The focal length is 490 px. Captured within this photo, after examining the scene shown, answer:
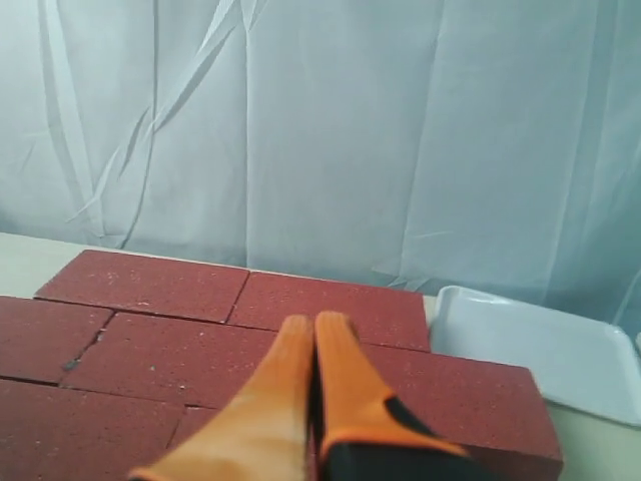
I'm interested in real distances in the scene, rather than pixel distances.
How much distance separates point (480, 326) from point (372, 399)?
25.77 inches

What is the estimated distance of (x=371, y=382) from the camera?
86 mm

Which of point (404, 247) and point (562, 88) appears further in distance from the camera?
point (404, 247)

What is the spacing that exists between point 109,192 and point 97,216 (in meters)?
0.054

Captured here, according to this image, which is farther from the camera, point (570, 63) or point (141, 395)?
point (570, 63)

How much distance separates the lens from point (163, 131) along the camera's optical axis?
0.744 meters

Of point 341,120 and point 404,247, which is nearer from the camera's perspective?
point 341,120

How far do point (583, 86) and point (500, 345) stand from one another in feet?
1.125

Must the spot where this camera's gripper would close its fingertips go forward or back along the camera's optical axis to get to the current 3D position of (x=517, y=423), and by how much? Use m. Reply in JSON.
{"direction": "forward", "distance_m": 0.356}

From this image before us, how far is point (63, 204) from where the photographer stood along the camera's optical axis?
829 mm

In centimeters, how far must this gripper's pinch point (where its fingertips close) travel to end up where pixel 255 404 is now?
4.4

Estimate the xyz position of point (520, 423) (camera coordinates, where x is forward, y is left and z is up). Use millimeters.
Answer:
(477, -192, -194)

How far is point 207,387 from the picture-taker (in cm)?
48.5

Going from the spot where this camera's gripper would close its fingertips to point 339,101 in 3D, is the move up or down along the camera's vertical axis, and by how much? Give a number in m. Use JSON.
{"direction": "up", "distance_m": 0.194}

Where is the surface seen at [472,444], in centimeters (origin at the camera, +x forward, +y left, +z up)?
(45.0, -13.8, -20.2)

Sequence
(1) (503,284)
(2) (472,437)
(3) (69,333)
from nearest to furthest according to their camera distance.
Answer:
(2) (472,437) → (3) (69,333) → (1) (503,284)

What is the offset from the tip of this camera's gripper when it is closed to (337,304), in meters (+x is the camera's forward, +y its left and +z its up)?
(0.504, -0.023, -0.074)

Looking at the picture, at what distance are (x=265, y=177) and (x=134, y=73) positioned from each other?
23.7cm

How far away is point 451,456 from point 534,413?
1.611 feet

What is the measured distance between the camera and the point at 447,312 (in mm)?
710

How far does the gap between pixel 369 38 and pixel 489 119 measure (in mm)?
189

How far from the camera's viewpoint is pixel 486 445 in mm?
450

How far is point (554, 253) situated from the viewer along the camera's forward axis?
2.345ft

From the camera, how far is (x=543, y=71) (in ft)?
2.021

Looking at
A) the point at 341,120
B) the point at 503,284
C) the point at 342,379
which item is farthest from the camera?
the point at 503,284

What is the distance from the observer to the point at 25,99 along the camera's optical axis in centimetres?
76.2

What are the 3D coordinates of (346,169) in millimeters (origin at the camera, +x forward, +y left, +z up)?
(716, -39, 73)
